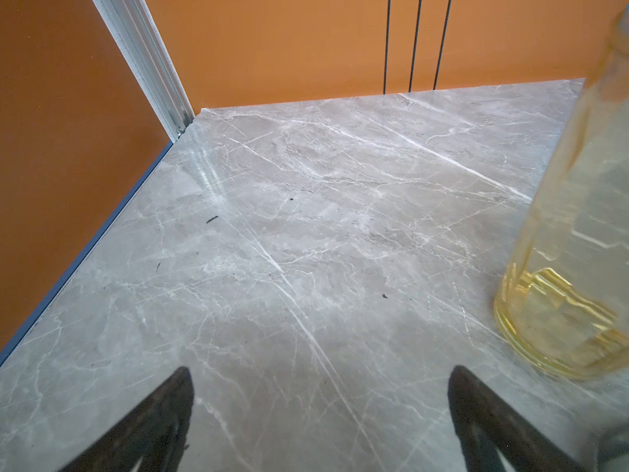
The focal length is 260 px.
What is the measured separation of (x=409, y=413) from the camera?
0.462 feet

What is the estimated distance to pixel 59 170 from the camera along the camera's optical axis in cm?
29.1

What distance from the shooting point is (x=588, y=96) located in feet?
0.265

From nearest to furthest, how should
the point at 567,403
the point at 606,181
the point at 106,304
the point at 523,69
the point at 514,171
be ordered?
the point at 606,181
the point at 567,403
the point at 106,304
the point at 514,171
the point at 523,69

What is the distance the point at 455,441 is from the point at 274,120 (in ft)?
1.189

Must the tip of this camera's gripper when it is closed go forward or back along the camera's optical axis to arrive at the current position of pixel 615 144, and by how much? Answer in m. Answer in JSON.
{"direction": "back", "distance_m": 0.023}

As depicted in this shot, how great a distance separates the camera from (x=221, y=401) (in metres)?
0.158

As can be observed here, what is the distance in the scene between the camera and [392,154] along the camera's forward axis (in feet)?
0.927

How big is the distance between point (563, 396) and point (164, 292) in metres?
0.261

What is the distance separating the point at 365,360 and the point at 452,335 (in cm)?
5.6

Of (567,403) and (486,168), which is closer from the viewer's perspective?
(567,403)

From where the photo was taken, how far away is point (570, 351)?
121 millimetres

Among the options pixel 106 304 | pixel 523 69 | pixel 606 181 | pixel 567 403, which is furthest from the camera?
pixel 523 69

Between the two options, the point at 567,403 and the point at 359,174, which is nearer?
the point at 567,403

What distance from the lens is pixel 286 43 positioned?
1.217ft

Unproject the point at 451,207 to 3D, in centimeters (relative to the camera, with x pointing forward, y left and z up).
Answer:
(22.5, -11.9, 2.3)

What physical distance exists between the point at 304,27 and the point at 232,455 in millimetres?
429

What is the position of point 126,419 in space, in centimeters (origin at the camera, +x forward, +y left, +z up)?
(7.2, 5.0, -4.5)

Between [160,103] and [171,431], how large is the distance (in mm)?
464

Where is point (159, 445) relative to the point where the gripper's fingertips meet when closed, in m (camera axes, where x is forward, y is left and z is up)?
(-0.014, 0.048, -0.009)

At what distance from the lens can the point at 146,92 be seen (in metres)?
0.402

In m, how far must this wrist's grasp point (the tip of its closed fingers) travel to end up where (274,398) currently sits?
0.075

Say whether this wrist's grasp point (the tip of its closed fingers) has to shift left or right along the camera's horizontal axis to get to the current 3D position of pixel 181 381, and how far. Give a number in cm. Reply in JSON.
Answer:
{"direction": "left", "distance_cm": 4.6}

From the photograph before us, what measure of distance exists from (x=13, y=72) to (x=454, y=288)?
422mm

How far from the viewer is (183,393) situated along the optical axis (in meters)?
0.091

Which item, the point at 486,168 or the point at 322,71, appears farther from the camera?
the point at 322,71

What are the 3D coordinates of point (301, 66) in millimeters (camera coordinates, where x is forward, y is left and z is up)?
(389, 19, 236)
